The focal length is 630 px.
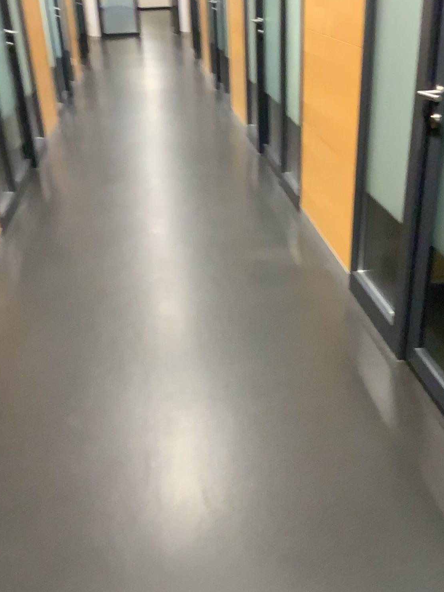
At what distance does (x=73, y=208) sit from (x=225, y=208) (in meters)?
1.00

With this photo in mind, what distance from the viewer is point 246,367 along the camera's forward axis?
98.5 inches

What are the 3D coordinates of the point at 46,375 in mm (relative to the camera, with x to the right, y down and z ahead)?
(-686, 313, 2500)

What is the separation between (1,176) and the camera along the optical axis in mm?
4616

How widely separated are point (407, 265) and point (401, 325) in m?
0.24

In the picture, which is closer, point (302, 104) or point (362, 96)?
point (362, 96)

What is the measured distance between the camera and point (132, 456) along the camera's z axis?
2.05m

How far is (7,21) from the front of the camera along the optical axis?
4.73 metres

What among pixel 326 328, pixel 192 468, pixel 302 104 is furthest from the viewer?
pixel 302 104

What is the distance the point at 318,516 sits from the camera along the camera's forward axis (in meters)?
1.79

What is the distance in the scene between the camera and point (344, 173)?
287cm

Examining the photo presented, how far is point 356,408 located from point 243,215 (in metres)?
2.01

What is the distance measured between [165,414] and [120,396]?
0.21m

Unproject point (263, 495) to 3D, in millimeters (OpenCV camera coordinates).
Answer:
(125, 591, 1874)

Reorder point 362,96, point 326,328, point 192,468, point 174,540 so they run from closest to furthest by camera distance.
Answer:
point 174,540 → point 192,468 → point 362,96 → point 326,328

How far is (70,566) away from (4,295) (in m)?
1.75

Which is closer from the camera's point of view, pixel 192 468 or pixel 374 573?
pixel 374 573

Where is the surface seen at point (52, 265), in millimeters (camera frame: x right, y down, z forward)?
(-909, -162, 3431)

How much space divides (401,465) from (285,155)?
2.64 metres

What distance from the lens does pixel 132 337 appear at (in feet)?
8.99

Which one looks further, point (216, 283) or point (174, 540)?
point (216, 283)

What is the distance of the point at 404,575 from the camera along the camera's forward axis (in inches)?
62.7

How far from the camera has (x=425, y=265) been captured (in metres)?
2.21
